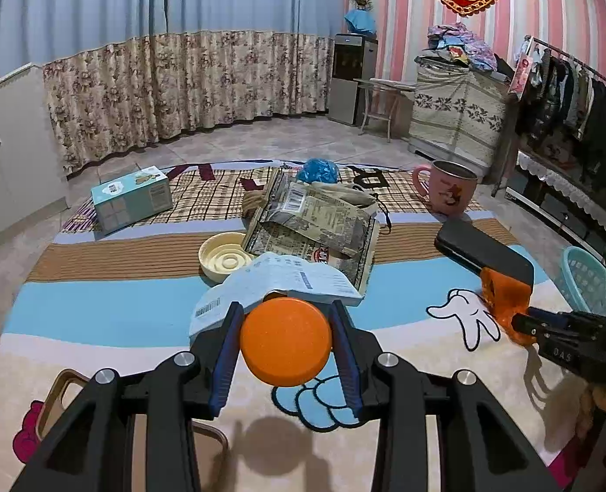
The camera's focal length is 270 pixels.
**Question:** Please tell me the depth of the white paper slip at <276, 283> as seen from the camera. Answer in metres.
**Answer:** About 0.193 m from the camera.

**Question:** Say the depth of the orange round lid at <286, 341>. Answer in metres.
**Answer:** Around 0.094 m.

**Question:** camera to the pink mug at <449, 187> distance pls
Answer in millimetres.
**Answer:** It's 348 mm away.

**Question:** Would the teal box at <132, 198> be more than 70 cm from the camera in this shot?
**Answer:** Nope

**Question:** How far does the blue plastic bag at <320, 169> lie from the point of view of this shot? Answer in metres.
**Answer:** The camera is 0.361 m from the blue plastic bag at <320, 169>.

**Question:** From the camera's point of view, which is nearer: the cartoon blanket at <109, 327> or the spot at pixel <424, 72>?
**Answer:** The cartoon blanket at <109, 327>, by the look of it.

